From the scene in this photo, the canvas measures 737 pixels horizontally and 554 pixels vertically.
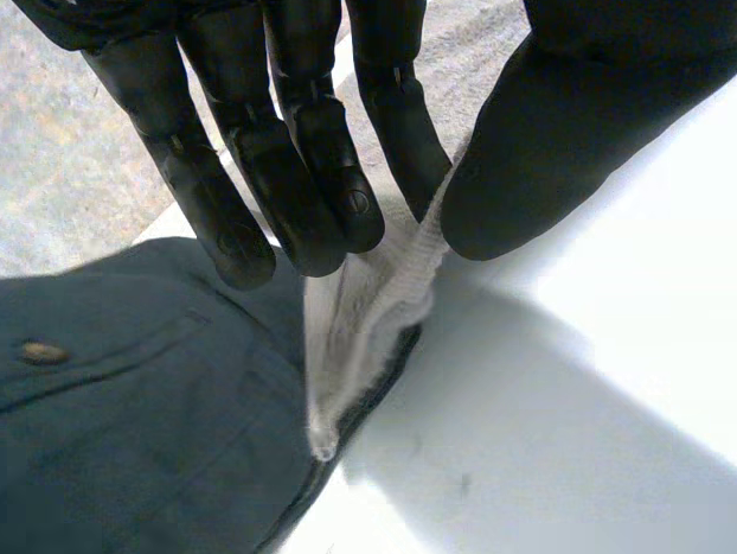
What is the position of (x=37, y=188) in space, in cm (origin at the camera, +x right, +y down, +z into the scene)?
(-40.0, -10.7, 55.7)

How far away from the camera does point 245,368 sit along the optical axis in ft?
0.655

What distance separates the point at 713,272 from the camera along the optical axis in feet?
0.453

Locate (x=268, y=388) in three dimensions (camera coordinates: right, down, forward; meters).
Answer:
(-0.041, 0.046, 0.190)

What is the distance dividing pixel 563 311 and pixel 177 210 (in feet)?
1.784

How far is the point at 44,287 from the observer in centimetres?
21.9

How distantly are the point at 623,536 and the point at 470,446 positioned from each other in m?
0.047

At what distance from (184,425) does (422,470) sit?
0.094m

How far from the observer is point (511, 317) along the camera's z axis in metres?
0.170

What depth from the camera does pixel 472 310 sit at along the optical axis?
0.595 ft

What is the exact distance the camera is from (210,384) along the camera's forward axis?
195 mm

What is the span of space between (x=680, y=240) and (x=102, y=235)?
643mm

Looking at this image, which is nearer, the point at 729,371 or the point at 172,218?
the point at 729,371

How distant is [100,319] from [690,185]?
247 millimetres

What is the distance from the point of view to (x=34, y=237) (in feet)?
1.882

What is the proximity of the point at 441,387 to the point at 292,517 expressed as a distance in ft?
0.230

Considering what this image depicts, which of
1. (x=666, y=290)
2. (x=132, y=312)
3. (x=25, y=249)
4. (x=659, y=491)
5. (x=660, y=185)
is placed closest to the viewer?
(x=659, y=491)

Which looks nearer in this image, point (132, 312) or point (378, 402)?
point (378, 402)

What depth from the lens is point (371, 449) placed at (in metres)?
0.167

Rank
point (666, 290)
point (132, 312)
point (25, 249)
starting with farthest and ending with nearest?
point (25, 249)
point (132, 312)
point (666, 290)

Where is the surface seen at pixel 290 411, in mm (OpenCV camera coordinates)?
(-30, 52, 181)

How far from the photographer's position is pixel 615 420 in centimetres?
12.8

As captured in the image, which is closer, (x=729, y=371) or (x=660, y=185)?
(x=729, y=371)
